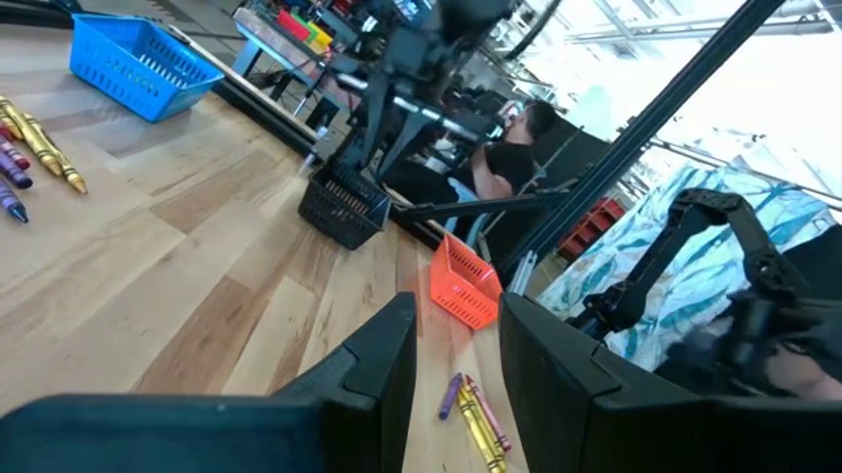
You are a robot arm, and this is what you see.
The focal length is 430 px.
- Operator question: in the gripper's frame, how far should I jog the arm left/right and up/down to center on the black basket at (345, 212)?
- The alignment correction needed for the black basket at (345, 212) in the gripper frame is 110 millimetres to the left and 93 millimetres down.
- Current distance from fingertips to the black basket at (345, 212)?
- The gap from the gripper tips to the black basket at (345, 212) is around 436 millimetres.
